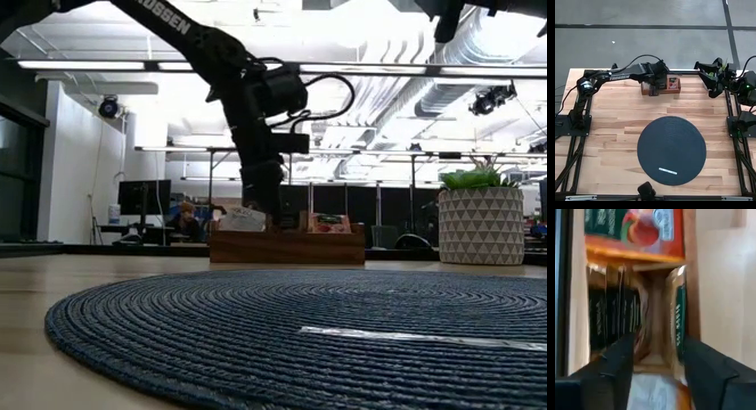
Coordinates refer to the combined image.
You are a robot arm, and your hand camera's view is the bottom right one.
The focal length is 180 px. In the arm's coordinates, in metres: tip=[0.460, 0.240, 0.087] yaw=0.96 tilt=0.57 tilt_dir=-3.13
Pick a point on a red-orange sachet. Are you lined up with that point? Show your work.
Red-orange sachet: pixel (632, 228)
Where the gripper would land: (680, 337)
Offset right in the picture ≈ -0.018 m
Offset up in the picture ≈ 0.076 m
Picture right, in the arm's axes = (cos(yaw), sin(yaw)) = (cos(0.96), sin(0.96)) = (0.574, 0.819)
Picture up, in the arm's axes = (-sin(yaw), cos(yaw)) = (-0.819, 0.574)
Move = offset right * picture right + offset up * picture up = -0.018 * (0.574, 0.819) + 0.076 * (-0.819, 0.574) = (-0.073, 0.029) m
Goal = tip + move = (0.460, 0.240) + (-0.073, 0.029) = (0.387, 0.269) m
Length of the move = sqrt((-0.073)^2 + 0.029^2) = 0.079 m
Lined up (within 0.02 m)? 0.079 >= 0.02, so no
